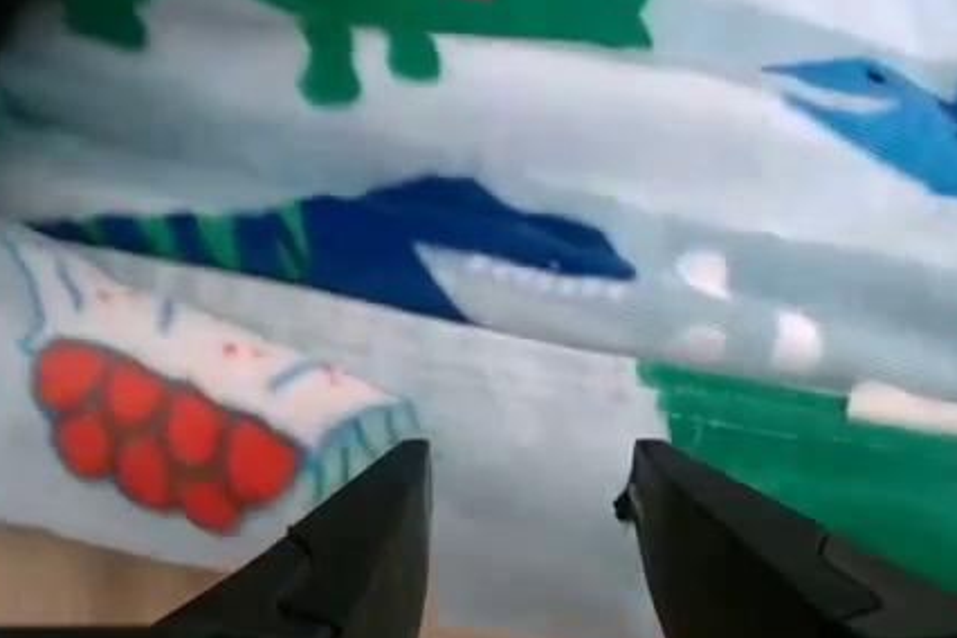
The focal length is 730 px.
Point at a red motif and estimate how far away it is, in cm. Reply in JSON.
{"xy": [192, 457], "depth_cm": 13.9}
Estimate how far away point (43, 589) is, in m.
0.157
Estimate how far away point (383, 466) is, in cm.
9.2
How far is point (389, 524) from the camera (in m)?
0.075
